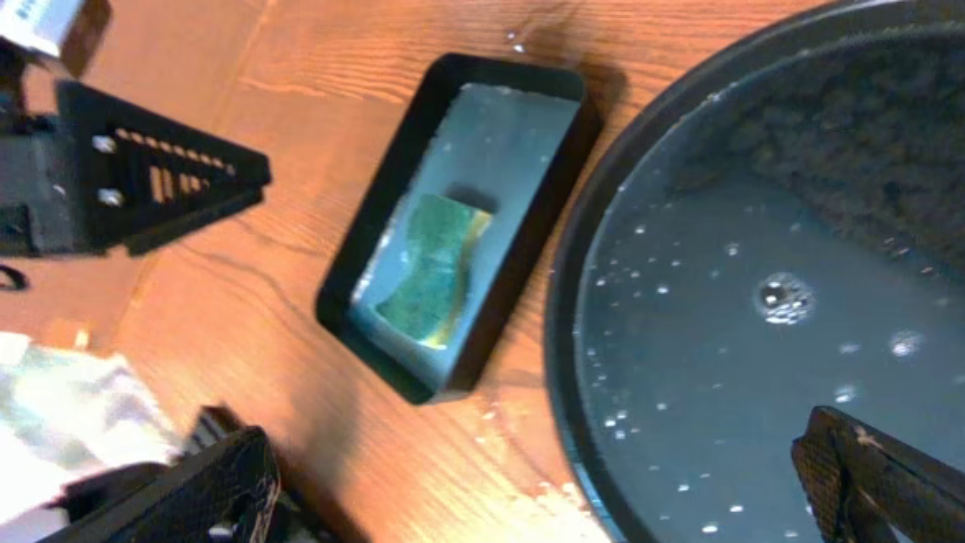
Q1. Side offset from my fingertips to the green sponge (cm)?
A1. left 7 cm

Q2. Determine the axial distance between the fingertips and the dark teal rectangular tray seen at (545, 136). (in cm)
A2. ~36 cm

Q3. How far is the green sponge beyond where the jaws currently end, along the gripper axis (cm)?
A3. ~31 cm

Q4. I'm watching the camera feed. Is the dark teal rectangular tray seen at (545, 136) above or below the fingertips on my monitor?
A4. above

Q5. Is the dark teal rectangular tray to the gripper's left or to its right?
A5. right

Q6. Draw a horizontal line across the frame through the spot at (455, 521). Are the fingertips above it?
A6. yes

